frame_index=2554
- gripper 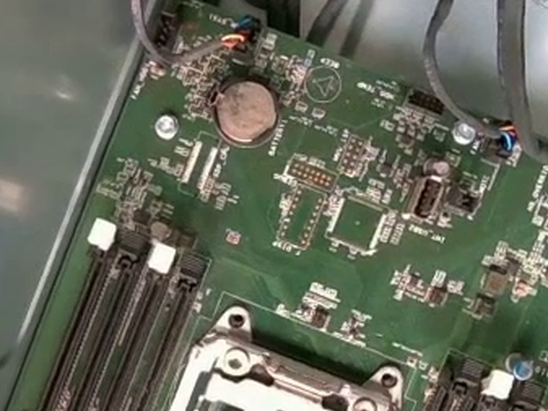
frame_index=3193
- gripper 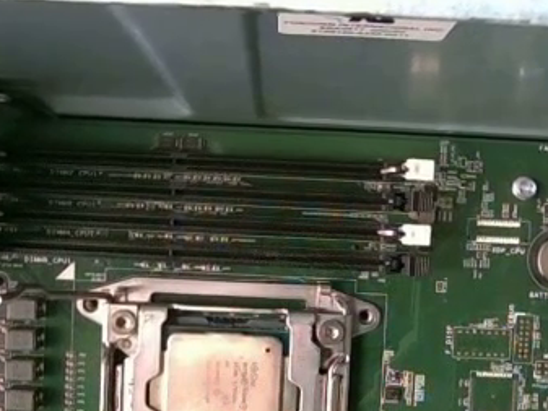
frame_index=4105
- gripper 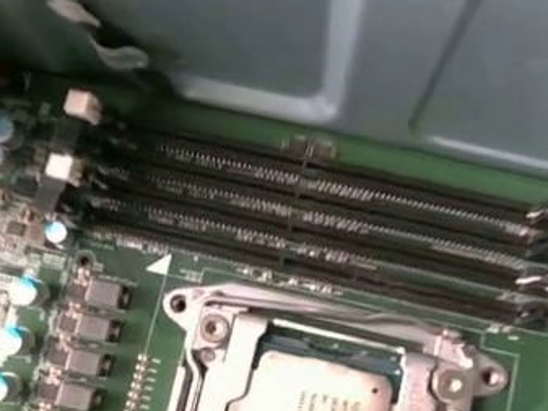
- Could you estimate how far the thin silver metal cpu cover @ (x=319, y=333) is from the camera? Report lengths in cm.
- 18.4 cm
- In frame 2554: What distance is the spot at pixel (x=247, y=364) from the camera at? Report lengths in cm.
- 21.2 cm
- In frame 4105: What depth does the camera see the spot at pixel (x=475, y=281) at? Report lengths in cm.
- 19.0 cm
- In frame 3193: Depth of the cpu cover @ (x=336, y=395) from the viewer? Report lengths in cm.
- 21.2 cm
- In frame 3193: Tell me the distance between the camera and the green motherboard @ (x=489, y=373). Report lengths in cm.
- 21.8 cm
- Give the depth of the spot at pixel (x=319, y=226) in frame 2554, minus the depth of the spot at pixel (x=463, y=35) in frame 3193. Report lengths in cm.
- 10.2 cm
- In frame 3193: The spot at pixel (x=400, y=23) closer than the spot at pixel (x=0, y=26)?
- yes
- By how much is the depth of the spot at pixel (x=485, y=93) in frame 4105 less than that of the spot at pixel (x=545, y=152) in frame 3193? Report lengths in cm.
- 6.1 cm
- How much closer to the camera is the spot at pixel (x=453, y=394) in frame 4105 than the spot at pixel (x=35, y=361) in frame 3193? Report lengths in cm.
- 3.6 cm
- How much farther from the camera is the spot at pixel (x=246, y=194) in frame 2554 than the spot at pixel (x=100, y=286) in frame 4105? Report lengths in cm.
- 3.1 cm
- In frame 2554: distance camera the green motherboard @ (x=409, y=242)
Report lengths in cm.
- 21.9 cm
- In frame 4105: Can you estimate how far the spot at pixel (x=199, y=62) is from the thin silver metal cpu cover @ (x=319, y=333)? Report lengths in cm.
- 8.7 cm
